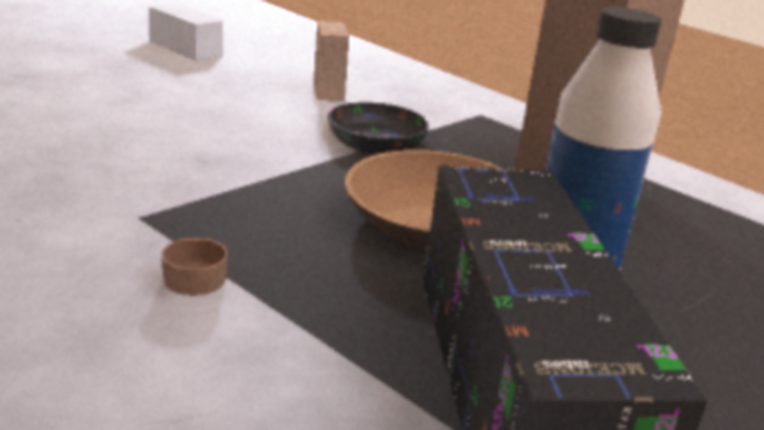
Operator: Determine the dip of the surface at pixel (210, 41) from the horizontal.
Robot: Approximately 90 deg.
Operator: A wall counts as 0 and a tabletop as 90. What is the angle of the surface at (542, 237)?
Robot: Approximately 90 deg.
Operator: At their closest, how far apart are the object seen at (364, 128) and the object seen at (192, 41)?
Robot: Approximately 18.9 cm.
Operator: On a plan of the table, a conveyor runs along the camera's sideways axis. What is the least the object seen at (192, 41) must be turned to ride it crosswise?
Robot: Approximately 51 deg.
